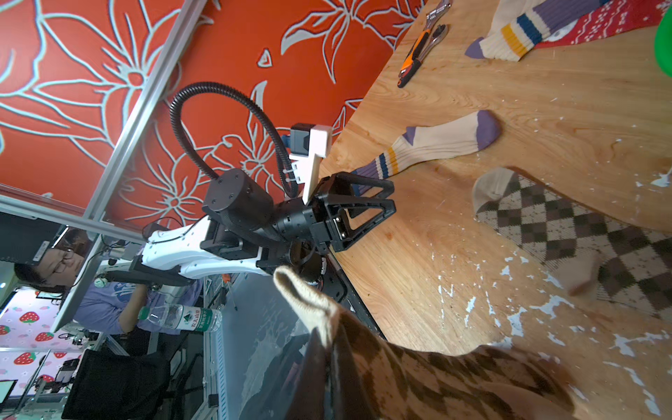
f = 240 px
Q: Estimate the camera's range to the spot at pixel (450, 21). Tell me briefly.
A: About 0.542m.
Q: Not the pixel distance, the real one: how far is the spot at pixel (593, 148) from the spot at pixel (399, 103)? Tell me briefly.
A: I'd say 0.356m.
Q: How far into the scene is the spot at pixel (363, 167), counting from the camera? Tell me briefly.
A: 0.557m from the camera.
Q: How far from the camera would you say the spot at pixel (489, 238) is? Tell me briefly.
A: Depth: 0.328m.
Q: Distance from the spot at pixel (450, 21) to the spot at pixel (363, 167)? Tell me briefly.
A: Best guess: 0.370m.
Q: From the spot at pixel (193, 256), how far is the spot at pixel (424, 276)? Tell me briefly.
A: Somewhere around 0.391m.
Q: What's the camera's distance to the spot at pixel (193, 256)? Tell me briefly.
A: 0.414m from the camera.
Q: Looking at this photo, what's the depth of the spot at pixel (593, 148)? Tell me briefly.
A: Its depth is about 0.285m.
